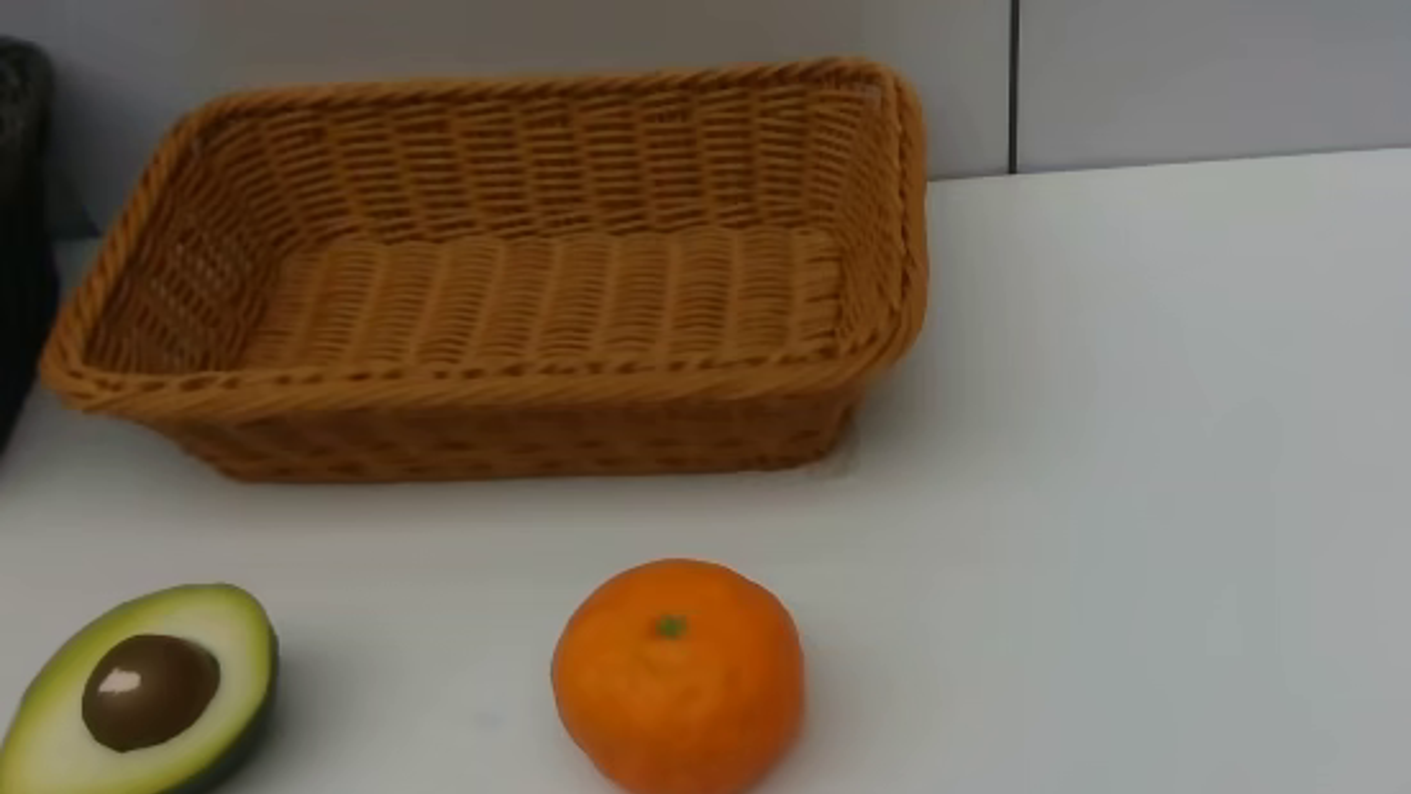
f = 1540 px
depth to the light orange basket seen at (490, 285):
25.8 in
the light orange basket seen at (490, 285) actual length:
12.3 in
